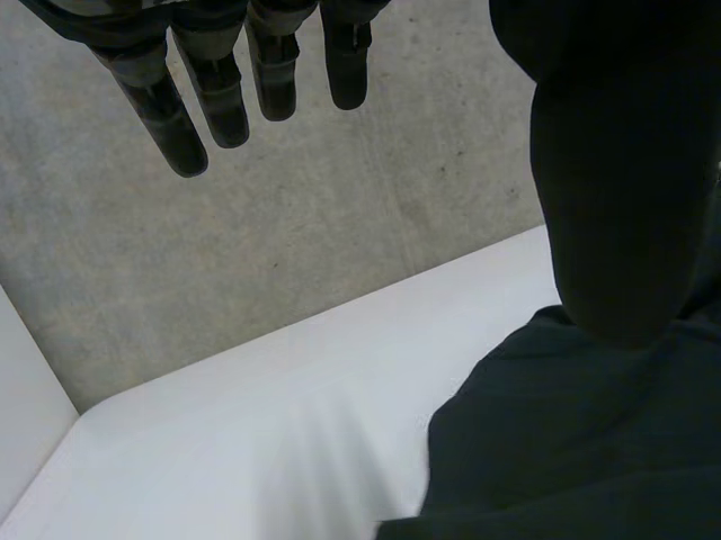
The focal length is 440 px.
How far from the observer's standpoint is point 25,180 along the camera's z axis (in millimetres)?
591

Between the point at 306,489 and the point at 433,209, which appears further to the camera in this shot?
the point at 433,209

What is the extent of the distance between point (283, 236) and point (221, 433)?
1.005 feet

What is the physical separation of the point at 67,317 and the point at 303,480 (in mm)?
467

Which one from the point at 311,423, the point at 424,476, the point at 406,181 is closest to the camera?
the point at 424,476

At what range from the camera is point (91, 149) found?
0.601 m

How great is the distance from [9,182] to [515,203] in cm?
76.2

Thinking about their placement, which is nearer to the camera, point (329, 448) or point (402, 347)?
point (329, 448)

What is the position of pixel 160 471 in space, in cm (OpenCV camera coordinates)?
(-21.5, 21.2, 46.9)

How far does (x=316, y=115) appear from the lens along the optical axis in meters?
0.660

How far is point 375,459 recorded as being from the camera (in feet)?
1.293

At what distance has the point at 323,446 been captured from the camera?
430 millimetres

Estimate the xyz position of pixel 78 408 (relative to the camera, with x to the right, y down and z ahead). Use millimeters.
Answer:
(-430, 206, 666)

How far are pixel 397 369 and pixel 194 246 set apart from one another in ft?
1.184

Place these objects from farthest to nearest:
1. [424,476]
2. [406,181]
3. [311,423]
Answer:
[406,181] > [311,423] > [424,476]

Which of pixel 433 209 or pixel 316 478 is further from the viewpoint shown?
pixel 433 209

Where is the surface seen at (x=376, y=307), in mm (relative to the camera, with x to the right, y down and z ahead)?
(23, 52, 678)

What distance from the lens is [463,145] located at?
72.5 cm

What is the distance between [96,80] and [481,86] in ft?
1.849

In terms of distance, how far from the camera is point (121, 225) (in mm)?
631

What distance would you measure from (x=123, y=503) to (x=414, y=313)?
403mm

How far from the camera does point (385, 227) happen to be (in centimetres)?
72.4

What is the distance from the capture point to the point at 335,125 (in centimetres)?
67.0
